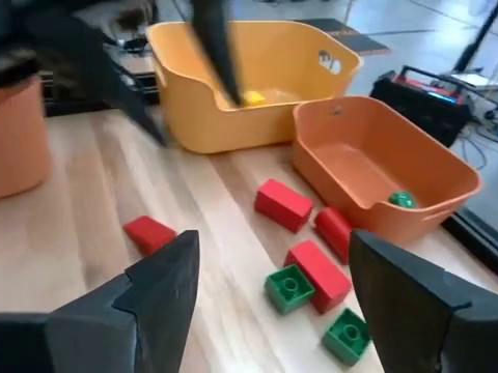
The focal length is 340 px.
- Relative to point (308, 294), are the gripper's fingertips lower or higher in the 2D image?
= higher
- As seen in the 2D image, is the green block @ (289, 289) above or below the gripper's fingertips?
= below
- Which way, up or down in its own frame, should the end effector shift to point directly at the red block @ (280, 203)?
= down
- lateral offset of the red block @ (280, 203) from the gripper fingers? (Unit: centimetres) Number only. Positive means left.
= -3.2
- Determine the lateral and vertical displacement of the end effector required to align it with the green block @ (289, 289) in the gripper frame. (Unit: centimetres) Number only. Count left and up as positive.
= (-3.2, -13.5)
